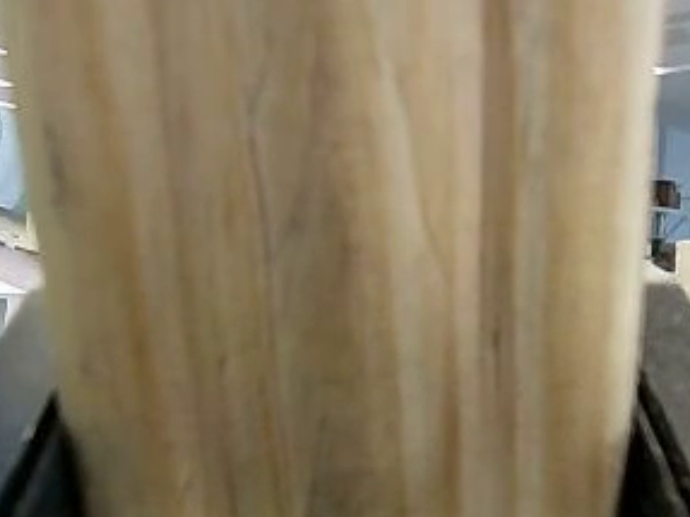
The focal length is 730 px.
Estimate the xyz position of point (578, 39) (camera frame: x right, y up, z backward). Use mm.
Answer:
(17, 16, -53)

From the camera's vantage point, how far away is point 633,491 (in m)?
0.060

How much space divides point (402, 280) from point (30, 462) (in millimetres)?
32

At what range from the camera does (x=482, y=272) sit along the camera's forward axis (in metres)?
0.056

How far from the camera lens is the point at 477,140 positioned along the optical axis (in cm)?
5.4

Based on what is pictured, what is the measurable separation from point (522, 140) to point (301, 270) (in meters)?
0.019

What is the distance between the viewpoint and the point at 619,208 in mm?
56

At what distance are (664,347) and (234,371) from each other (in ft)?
0.124

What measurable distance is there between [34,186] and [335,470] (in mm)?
33

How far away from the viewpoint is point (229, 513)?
6.2cm

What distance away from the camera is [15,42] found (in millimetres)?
55

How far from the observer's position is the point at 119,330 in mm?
58

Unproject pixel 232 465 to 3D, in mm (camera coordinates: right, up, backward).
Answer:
(-9, -17, -61)

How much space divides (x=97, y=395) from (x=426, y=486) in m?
0.028

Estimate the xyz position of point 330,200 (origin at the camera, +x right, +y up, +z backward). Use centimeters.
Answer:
(-0.1, 0.4, -5.4)

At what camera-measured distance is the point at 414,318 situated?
57mm

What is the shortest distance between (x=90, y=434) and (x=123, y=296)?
0.040ft

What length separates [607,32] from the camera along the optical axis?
5.3cm
